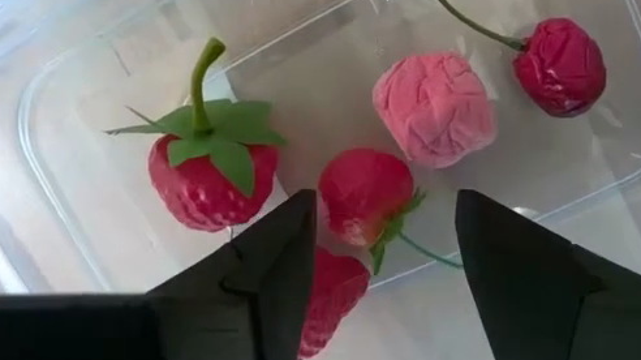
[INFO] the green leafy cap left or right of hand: Left
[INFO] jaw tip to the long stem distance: 5.7 centimetres
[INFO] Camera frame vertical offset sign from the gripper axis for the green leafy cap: Up
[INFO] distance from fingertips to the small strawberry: 0.9 centimetres
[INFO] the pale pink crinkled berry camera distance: 10.3 centimetres
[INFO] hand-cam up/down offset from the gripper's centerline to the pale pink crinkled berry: 2.7 centimetres up
